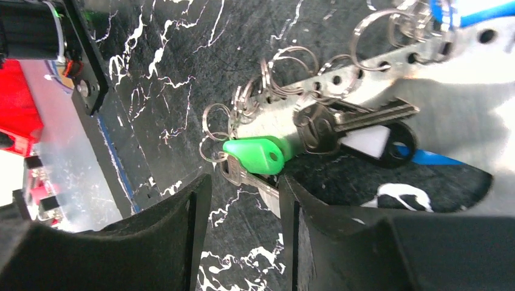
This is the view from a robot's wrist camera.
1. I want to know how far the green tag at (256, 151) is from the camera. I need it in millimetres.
~149 millimetres
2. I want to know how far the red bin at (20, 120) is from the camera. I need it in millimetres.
~488 millimetres
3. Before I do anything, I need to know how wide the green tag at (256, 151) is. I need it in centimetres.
~2 centimetres
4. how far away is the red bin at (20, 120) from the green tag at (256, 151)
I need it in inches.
~22 inches
